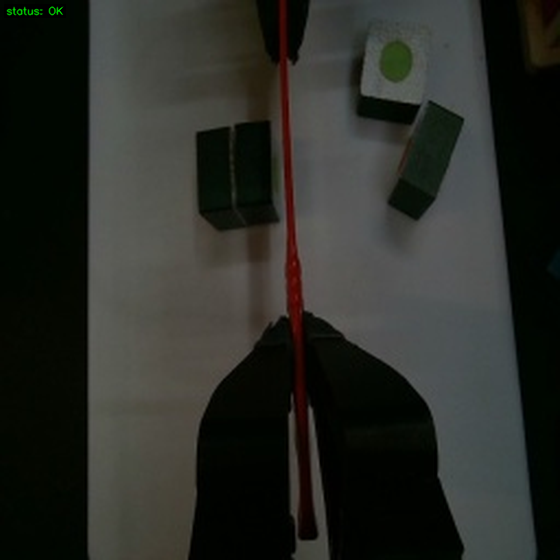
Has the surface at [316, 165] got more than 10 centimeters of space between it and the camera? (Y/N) Y
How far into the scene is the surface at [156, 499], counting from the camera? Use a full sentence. The distance between the lens and the surface at [156, 499] is 22.1 centimeters.
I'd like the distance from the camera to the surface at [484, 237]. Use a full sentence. Relative to the camera, the surface at [484, 237] sits at a depth of 21.3 centimeters.
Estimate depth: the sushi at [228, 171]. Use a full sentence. From the lens, the sushi at [228, 171] is about 19.2 centimeters away.
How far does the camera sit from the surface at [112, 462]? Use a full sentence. From where the picture was taken, the surface at [112, 462] is about 22.7 centimeters away.
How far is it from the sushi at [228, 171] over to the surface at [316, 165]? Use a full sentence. The estimated distance from the surface at [316, 165] to the sushi at [228, 171] is 6.6 centimeters.
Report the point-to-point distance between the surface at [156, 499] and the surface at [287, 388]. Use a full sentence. The straight-line distance between the surface at [156, 499] and the surface at [287, 388] is 18.2 centimeters.
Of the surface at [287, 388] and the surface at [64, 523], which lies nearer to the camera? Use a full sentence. When the surface at [287, 388] and the surface at [64, 523] are compared by distance to the camera, the closer is the surface at [287, 388].
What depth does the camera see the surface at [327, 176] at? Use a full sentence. In this image, the depth of the surface at [327, 176] is roughly 22.8 centimeters.
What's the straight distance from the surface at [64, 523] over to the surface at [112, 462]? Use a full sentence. From the surface at [64, 523] to the surface at [112, 462] it is 4.4 centimeters.
